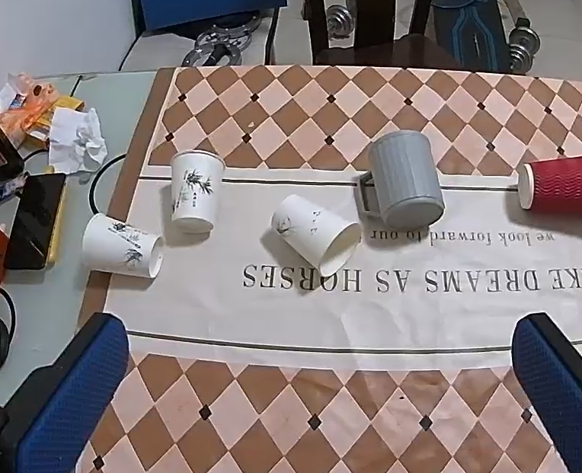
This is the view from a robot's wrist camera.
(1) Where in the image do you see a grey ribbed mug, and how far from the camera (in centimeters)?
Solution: [404, 178], 51.7 cm
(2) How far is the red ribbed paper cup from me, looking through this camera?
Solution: ~50.8 cm
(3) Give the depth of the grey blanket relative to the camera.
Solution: not in frame
